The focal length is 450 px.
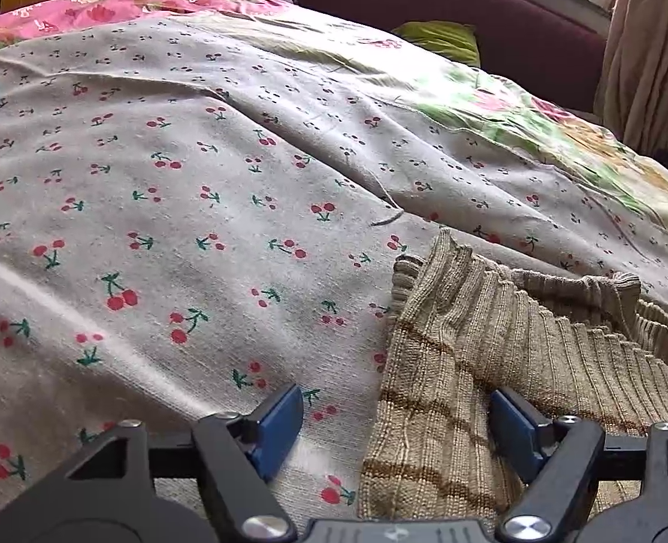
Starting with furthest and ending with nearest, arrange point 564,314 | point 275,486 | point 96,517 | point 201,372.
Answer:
point 564,314 → point 201,372 → point 275,486 → point 96,517

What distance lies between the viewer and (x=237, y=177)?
0.232 metres

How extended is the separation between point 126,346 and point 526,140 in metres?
0.427

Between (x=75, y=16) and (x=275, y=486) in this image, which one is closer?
(x=275, y=486)

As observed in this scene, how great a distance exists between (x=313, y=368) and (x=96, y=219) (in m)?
0.111

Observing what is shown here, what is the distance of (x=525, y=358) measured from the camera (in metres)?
0.159

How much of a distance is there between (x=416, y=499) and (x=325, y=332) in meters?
0.085

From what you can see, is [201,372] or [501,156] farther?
[501,156]

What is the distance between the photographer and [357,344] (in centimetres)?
18.3

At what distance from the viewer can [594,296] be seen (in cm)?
21.3

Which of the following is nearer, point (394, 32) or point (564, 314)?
point (564, 314)

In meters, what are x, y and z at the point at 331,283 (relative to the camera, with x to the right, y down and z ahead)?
(-0.001, 0.005, 0.205)

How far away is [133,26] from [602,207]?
1.654ft

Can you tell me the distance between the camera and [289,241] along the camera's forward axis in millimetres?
217

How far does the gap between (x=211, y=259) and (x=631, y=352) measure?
0.204 meters

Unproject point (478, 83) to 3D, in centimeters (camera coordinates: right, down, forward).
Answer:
(26.7, -36.5, 77.4)

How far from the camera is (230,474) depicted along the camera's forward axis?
0.076 metres

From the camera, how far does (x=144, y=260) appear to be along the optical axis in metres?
0.166

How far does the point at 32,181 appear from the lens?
182 millimetres

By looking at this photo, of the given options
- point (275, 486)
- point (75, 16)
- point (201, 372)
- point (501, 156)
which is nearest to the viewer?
point (275, 486)

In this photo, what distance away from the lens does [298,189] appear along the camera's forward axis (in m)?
0.252

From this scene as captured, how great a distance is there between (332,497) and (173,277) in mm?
99

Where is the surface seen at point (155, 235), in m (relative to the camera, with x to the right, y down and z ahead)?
(-0.075, -0.015, 0.177)
